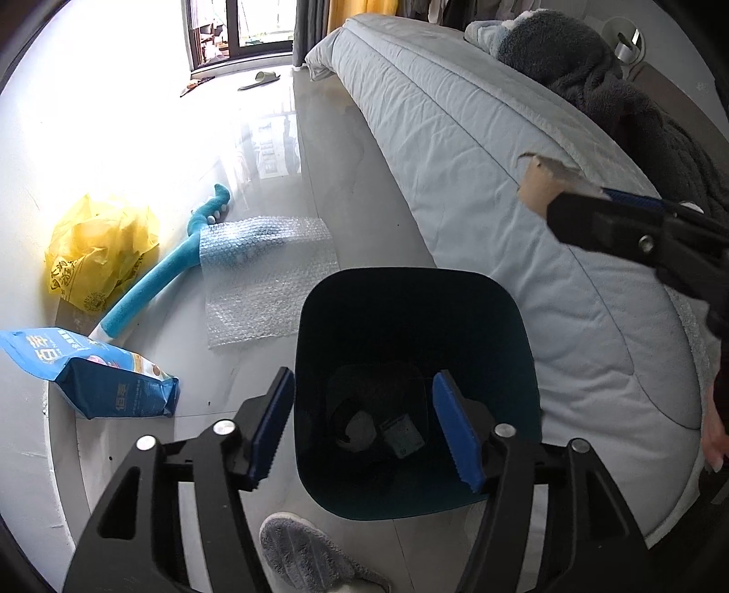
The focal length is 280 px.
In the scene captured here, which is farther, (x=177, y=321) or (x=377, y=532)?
(x=177, y=321)

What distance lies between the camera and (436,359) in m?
0.447

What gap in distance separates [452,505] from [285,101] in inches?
54.87

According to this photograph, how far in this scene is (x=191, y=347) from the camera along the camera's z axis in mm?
482

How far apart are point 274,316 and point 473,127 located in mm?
467

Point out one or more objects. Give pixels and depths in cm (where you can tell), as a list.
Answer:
- small card [403,438]: 43.4 cm
- dark teal bin [501,346]: 28.4 cm
- grey bed [479,159]: 26.5 cm
- crumpled yellow bag [100,255]
- blue packet [105,383]
- grey slipper [315,556]

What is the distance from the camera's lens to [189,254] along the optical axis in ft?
1.713

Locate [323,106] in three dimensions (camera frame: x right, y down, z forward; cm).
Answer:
(-16.7, -83.1, 97.0)

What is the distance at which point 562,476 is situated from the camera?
2.19 inches

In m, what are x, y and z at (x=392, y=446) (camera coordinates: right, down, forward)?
(0.051, 0.241, 0.427)

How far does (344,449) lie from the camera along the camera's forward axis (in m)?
0.414

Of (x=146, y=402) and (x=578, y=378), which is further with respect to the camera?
(x=146, y=402)

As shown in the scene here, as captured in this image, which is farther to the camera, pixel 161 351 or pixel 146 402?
pixel 161 351

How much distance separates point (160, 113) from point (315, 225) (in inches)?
48.88

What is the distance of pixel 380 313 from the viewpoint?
313 millimetres

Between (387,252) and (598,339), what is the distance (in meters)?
0.506

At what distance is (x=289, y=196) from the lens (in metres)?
0.688

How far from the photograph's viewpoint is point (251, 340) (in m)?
0.506
